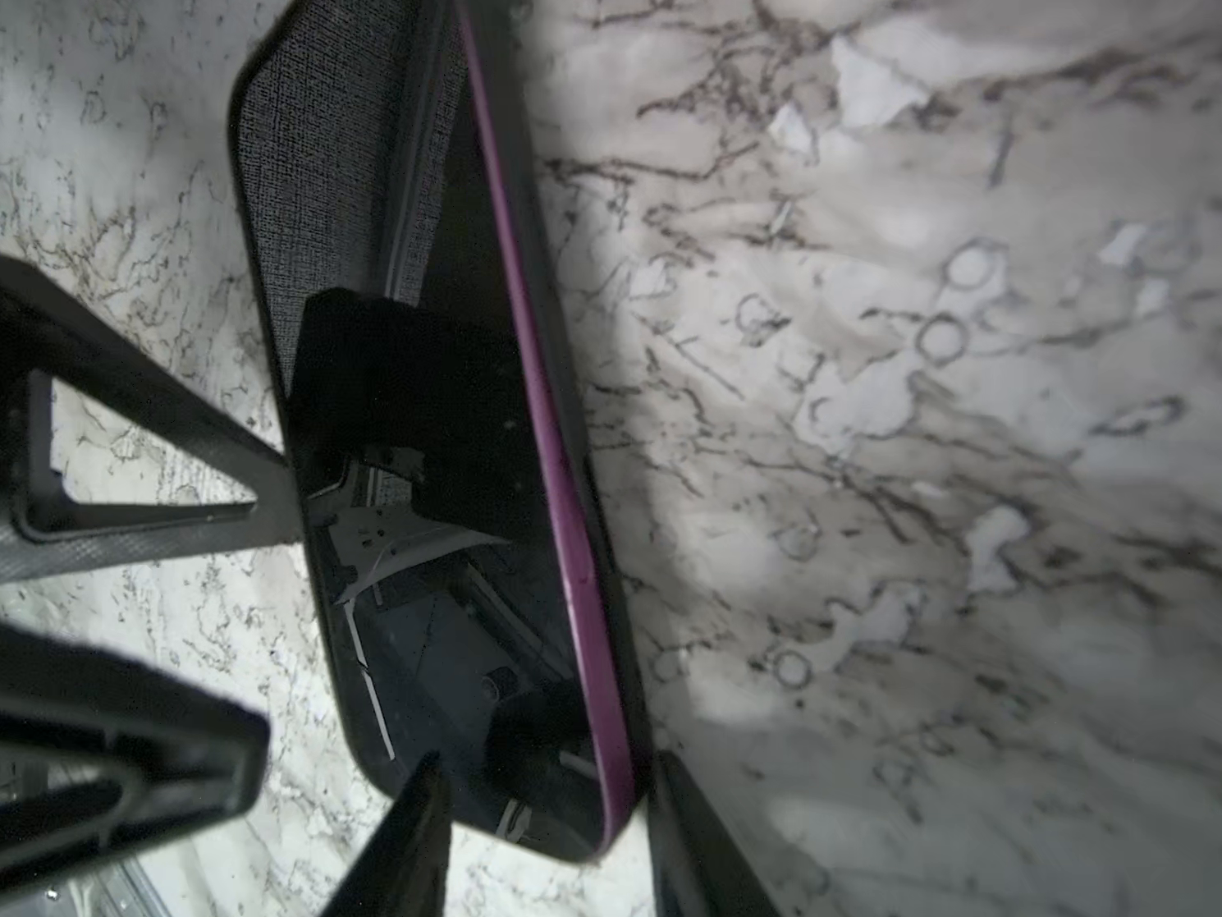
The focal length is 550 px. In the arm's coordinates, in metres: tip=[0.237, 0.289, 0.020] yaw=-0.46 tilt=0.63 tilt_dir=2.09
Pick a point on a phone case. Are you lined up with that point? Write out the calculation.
Phone case: at (580, 579)
Where the gripper would land if lowered vertically: (560, 770)
Gap right in the picture ~ 0.005 m
Gap up in the picture ~ 0.035 m
Picture right, in the arm's axes = (cos(yaw), sin(yaw)) = (cos(-0.46), sin(-0.46)) = (0.896, -0.444)
Picture up, in the arm's axes = (-sin(yaw), cos(yaw)) = (0.444, 0.896)
Move = gap right * picture right + gap up * picture up = 0.005 * (0.896, -0.444) + 0.035 * (0.444, 0.896) = (0.020, 0.029) m
Goal = tip + move = (0.237, 0.289) + (0.020, 0.029) = (0.257, 0.318) m
Distance to move = sqrt(0.020**2 + 0.029**2) = 0.035 m
Lined up (within 0.02 m)? 0.035 >= 0.02, so no
